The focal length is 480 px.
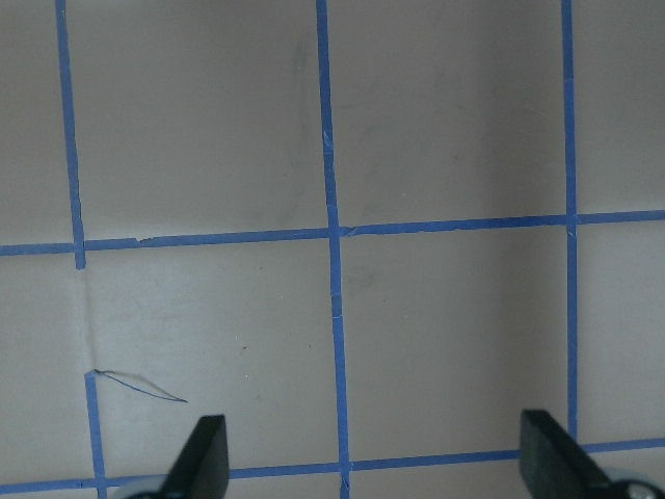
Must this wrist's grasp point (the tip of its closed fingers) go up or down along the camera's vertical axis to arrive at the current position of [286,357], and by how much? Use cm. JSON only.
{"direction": "down", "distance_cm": 5.1}

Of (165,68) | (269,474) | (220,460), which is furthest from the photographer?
(269,474)

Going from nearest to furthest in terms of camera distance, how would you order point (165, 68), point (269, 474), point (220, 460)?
point (220, 460) < point (165, 68) < point (269, 474)

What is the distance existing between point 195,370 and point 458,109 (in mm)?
366

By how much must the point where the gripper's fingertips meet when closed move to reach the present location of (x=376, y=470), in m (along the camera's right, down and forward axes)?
(0.028, 0.172, 0.337)

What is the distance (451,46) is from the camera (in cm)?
46.4

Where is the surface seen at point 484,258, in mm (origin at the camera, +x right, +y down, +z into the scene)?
(147, 12, 483)

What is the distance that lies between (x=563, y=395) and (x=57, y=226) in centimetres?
53.6

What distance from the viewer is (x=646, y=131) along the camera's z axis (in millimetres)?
479

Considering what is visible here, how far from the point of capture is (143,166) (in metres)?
0.461

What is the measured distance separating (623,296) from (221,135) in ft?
1.431

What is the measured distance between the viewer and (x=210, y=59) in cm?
45.6

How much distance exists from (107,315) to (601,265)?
0.497 metres

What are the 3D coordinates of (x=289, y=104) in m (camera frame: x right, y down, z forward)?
(-0.048, -0.137, 0.463)

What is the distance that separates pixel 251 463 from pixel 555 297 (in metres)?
0.352

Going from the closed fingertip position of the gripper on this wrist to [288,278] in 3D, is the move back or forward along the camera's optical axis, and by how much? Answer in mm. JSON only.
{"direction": "forward", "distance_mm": 317}

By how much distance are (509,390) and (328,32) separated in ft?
1.313

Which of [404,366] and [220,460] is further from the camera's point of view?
[404,366]

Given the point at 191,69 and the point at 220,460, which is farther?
the point at 191,69

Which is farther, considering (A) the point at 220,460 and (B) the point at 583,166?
(B) the point at 583,166

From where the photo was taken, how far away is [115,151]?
1.506ft

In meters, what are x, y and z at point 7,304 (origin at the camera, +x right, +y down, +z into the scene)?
(-0.323, 0.056, 0.467)

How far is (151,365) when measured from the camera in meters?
0.477

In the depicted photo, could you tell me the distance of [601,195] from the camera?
483mm

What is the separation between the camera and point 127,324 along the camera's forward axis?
0.473 metres

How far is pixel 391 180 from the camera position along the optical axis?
18.61 inches

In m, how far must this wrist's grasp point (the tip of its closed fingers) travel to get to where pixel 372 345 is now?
0.329
